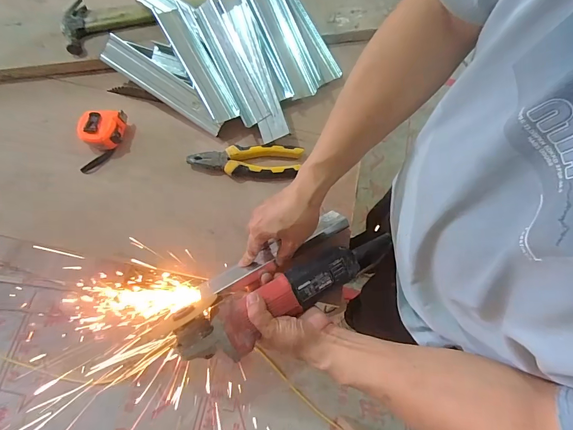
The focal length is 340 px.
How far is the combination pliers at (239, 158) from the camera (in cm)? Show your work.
Edge pixels: (186, 157), (301, 157)
Physical span across the line of sight ≈ 19.5 cm
Span in the image = 301 − 186 = 115 px
Depth = focal length × physical span ÷ span in the image = 340 × 19.5 ÷ 115 = 57.7 cm
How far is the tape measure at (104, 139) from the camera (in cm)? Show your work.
Edge pixels: (90, 110), (90, 172)
Physical span across the line of sight ≈ 10.3 cm
Span in the image = 172 − 110 = 62 px
Depth = focal length × physical span ÷ span in the image = 340 × 10.3 ÷ 62 = 56.5 cm
